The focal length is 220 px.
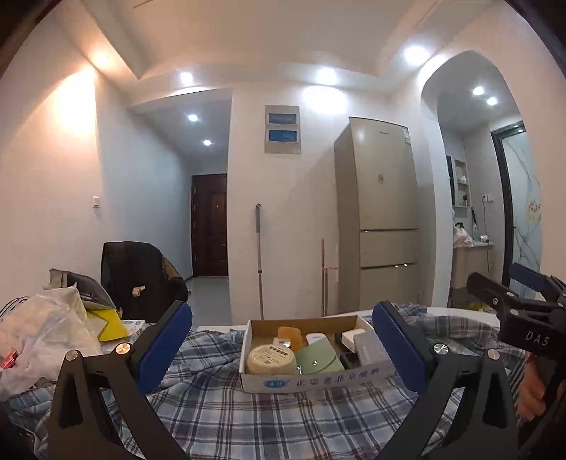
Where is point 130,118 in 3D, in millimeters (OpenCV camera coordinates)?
(-1774, -1403, 1773)

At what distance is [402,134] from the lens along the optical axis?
4.469 feet

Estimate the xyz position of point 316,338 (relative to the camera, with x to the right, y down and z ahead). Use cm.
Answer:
(6.6, 19.7, 39.6)

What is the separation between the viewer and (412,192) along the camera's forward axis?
1.380 metres

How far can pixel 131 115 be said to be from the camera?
1775 millimetres

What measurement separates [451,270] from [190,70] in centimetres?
308.7

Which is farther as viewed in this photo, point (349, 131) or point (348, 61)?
point (348, 61)

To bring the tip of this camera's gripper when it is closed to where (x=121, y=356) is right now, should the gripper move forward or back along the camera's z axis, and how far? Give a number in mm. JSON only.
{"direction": "back", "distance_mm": 73}

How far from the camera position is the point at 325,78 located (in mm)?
1721

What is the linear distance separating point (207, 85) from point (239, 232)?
1.582 meters

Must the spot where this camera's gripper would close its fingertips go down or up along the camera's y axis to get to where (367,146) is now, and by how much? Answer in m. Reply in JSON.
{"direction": "up", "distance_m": 0.686}

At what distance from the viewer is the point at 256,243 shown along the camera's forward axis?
179.7 cm

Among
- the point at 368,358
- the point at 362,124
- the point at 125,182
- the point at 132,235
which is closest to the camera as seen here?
the point at 368,358

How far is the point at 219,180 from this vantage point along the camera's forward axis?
433.8 cm

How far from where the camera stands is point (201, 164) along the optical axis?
4283 mm

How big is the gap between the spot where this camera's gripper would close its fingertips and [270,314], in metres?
1.782

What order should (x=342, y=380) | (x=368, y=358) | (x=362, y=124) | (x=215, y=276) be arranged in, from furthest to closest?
1. (x=215, y=276)
2. (x=362, y=124)
3. (x=368, y=358)
4. (x=342, y=380)

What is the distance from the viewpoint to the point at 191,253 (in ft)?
14.120

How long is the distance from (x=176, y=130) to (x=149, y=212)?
1283 mm

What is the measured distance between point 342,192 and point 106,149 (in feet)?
7.481

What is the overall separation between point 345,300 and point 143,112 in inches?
116.85

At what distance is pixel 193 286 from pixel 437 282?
361.6 centimetres

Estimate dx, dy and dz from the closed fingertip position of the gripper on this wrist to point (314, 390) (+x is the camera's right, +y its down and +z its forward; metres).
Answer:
(0.046, 0.181, 0.122)

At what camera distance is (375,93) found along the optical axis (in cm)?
186.9

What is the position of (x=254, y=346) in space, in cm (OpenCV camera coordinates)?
(-5.5, 20.8, 38.2)

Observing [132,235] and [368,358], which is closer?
[368,358]

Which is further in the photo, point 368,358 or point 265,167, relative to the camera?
point 265,167
